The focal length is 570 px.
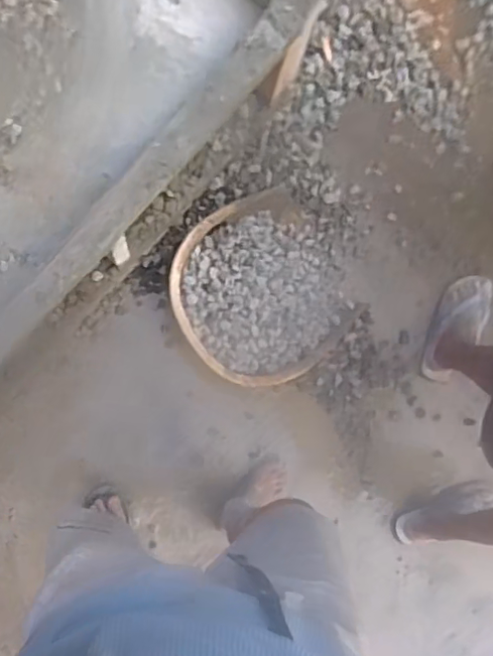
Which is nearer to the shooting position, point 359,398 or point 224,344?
point 224,344

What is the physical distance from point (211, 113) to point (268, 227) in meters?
0.361

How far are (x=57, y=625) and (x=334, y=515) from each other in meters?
1.067

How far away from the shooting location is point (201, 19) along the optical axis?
3.906ft

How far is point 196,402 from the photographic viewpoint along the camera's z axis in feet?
4.721

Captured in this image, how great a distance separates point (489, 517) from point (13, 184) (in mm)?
1352

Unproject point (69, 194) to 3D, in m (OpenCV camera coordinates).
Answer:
(-0.343, -0.244, 1.106)

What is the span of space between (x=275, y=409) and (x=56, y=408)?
0.553m

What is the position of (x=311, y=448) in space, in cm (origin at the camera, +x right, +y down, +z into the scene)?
(16.1, 32.0, 146.2)

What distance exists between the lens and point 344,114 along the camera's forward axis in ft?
5.011

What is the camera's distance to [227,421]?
56.65 inches

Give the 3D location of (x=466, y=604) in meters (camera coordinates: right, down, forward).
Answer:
(0.571, 0.732, 1.482)

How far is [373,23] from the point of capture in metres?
1.545

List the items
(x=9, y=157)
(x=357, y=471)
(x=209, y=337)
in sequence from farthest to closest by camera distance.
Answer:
1. (x=357, y=471)
2. (x=209, y=337)
3. (x=9, y=157)

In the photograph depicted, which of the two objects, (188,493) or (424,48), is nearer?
(188,493)

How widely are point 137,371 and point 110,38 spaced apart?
695 mm

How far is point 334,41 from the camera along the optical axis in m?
1.516

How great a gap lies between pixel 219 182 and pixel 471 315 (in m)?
0.679

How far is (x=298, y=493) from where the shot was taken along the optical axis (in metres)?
1.433

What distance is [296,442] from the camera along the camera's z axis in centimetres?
145.2

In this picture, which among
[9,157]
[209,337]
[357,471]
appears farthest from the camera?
[357,471]

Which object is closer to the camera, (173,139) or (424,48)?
(173,139)

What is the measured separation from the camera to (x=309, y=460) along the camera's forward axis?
1.457 metres
